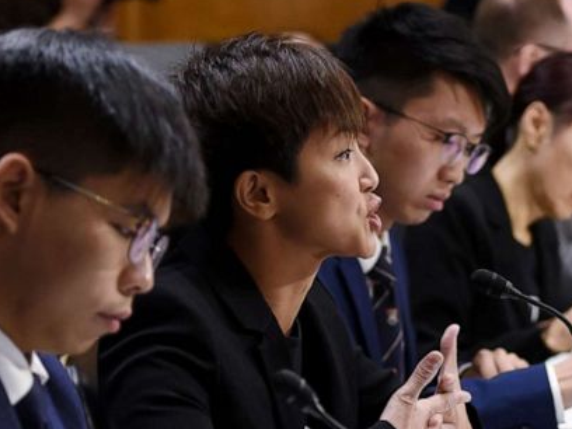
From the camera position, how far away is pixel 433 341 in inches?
124

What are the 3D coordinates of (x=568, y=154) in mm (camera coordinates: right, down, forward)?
(526, -111, 3547)

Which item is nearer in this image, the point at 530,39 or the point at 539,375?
the point at 539,375

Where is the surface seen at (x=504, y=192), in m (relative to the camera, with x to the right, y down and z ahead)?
(0.40, -0.04, 3.54)

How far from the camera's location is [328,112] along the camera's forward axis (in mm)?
2243

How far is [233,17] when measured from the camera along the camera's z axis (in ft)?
24.3

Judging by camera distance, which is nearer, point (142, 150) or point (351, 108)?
point (142, 150)

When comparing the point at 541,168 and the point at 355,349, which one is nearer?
the point at 355,349

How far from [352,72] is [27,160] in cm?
148

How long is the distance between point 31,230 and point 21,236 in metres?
0.01

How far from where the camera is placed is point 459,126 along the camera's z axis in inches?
114

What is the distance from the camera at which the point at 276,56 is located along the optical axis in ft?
7.35

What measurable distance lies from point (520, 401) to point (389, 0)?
4.90 meters

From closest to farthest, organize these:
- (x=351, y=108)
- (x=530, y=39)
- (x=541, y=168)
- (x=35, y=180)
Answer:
(x=35, y=180)
(x=351, y=108)
(x=541, y=168)
(x=530, y=39)

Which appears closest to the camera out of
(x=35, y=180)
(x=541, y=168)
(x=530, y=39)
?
(x=35, y=180)

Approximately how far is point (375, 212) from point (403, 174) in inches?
19.0

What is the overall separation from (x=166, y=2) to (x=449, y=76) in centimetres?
460

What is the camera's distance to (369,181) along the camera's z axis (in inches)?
91.1

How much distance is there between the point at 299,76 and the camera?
7.30ft

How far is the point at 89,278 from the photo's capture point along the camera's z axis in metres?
1.52

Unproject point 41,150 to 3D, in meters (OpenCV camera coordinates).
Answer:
(-0.19, -0.05, 1.52)

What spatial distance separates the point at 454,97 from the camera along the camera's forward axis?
290cm

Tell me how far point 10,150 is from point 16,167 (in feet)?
0.10
